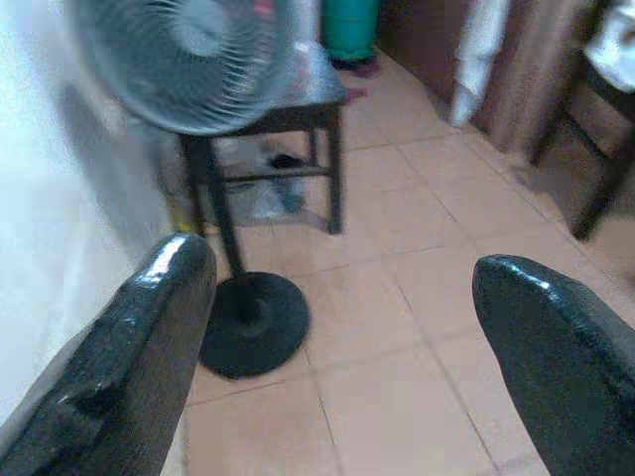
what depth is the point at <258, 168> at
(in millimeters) 1097 millimeters
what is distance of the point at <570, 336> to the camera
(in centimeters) 6.8 centimeters
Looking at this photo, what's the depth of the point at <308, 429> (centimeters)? 78.6 centimeters
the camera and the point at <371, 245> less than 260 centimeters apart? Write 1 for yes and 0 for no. 1
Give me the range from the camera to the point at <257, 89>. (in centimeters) 51.1 centimeters
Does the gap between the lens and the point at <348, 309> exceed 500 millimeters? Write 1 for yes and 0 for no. 1
